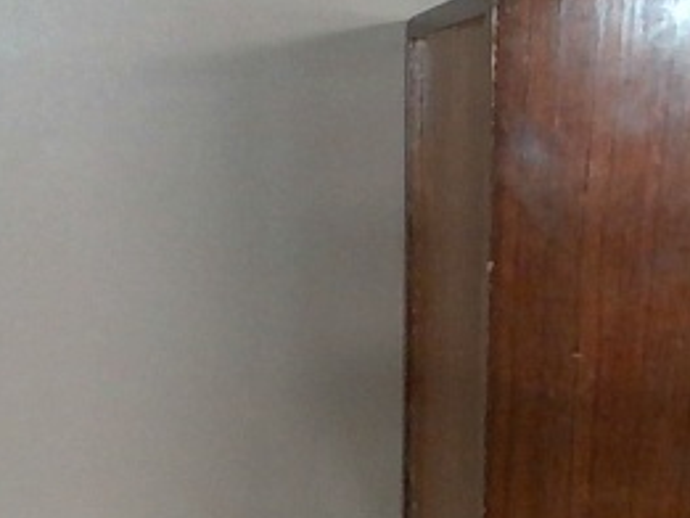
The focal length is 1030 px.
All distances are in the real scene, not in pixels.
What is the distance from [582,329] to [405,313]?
0.213 meters

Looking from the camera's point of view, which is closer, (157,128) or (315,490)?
(157,128)

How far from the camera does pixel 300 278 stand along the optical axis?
638 mm

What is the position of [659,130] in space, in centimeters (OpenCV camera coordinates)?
(12.3, -5.1, 43.0)

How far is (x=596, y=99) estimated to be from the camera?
425 mm

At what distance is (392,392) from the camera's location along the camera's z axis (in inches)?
25.79

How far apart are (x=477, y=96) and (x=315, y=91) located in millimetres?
191

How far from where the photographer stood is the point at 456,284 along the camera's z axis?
49.5 cm

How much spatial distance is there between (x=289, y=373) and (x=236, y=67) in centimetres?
19.2

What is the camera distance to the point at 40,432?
0.635 m

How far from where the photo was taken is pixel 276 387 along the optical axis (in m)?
0.647

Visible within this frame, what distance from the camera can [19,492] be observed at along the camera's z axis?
640 millimetres

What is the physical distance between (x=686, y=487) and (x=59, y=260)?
372 millimetres

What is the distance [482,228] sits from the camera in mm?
439

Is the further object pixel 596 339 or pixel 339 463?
pixel 339 463

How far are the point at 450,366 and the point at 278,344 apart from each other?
16.0 centimetres

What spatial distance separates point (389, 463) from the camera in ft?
2.171

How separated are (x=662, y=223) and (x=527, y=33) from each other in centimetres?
9.5

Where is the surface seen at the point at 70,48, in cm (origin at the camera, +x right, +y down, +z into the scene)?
(-16.6, -12.7, 60.2)

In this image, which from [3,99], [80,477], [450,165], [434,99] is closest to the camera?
[450,165]

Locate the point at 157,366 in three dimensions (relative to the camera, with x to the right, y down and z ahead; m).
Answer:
(-0.119, 0.067, 0.637)

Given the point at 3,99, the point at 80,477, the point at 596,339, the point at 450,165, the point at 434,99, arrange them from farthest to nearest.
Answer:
1. the point at 80,477
2. the point at 3,99
3. the point at 434,99
4. the point at 450,165
5. the point at 596,339
